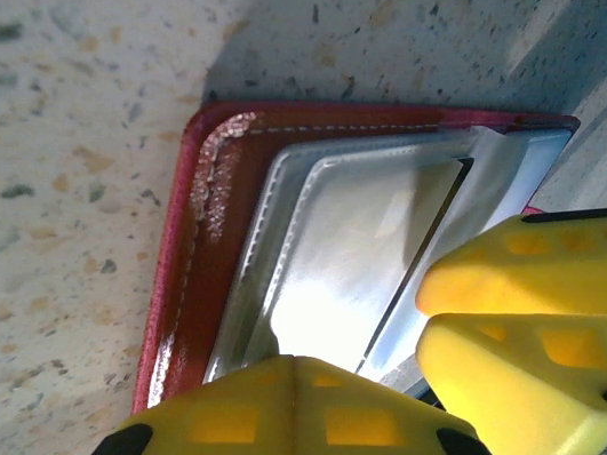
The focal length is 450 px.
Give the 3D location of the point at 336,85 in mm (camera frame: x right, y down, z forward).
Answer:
(5, -22, 68)

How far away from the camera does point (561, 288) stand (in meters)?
0.115

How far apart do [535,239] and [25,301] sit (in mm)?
121

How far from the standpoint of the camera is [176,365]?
0.073 m

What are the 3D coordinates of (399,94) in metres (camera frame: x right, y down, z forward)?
(0.017, -0.024, 0.081)

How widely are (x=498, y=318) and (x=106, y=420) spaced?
0.082 m

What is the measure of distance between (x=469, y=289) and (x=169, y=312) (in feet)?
0.277

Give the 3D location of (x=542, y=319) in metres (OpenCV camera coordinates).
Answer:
(0.050, 0.019, 0.095)

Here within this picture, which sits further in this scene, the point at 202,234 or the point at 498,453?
the point at 498,453

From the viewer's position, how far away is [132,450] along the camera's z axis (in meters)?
0.057

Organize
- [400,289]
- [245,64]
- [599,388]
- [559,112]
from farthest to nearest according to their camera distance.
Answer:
[559,112], [400,289], [599,388], [245,64]

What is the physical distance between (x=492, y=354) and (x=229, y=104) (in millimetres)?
72

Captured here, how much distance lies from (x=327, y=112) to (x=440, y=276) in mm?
71

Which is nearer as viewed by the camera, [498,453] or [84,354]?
[84,354]

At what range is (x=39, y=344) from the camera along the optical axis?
58 millimetres

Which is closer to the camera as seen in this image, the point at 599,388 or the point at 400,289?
the point at 599,388

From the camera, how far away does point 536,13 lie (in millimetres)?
99

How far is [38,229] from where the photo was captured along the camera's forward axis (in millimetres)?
48

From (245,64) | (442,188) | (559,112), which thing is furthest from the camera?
(559,112)

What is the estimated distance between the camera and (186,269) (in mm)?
62

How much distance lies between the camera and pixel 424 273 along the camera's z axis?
0.132 metres

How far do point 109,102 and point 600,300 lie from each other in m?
0.122

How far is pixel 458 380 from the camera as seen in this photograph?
9.9cm
